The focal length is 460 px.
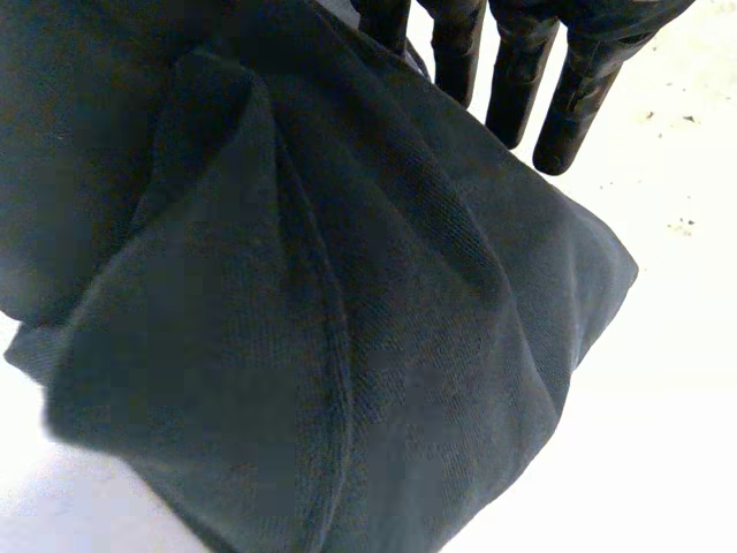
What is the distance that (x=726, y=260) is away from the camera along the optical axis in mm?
506

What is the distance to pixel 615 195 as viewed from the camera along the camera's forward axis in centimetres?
56.3

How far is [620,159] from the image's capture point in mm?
555

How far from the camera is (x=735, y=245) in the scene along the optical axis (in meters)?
0.50

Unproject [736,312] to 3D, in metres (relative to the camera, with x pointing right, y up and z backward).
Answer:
(0.420, -0.045, -0.507)

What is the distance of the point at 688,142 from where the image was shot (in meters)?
0.51

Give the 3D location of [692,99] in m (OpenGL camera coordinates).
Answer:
(0.370, 0.195, -0.507)

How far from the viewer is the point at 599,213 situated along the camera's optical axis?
0.58 m

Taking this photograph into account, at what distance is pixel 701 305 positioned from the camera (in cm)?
52.5

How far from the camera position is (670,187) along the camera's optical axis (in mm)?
528

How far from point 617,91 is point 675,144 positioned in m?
0.09

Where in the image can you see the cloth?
[347,324]
